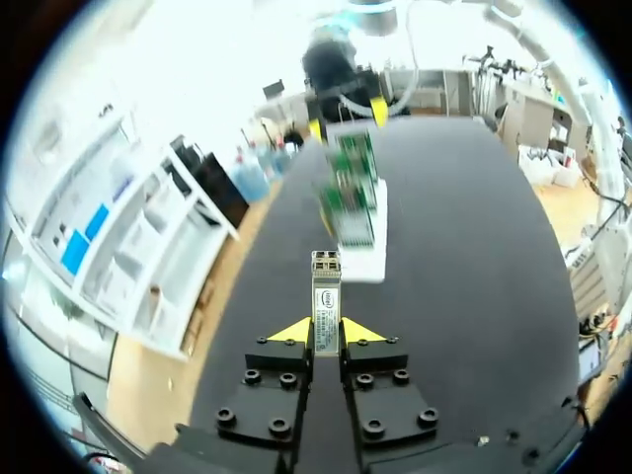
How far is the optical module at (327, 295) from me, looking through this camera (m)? From the lens, the optical module at (327, 295) is about 0.101 m away.
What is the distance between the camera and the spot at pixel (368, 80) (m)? As far as I can tell, the spot at pixel (368, 80) is 0.239 m from the camera.
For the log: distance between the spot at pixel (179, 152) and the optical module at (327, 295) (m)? distance from the spot at pixel (179, 152) to the optical module at (327, 295) is roughly 1.841 m
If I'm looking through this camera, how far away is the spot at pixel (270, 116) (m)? From the viewpoint of this photo, the spot at pixel (270, 116) is 2.792 m away.
